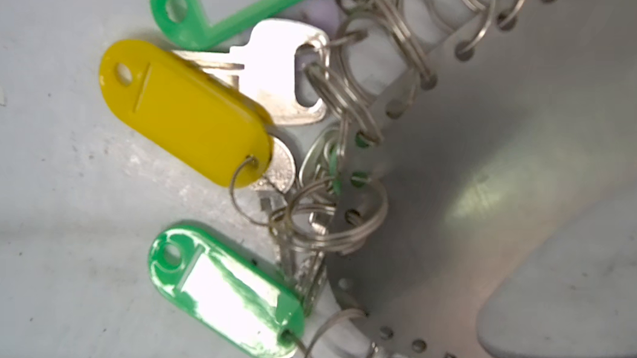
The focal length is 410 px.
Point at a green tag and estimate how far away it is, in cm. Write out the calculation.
Position in the image: (208, 280)
Edge pixels: (154, 241), (298, 337)
Span in the image = √((298 − 154)² + (337 − 241)²) = 173 px
Physical span ≈ 4.8 cm
Depth = focal length × physical span ÷ span in the image = 410 × 4.8 ÷ 173 = 11.4 cm
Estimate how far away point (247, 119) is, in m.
0.101
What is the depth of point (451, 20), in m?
0.095
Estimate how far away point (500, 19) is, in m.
0.094
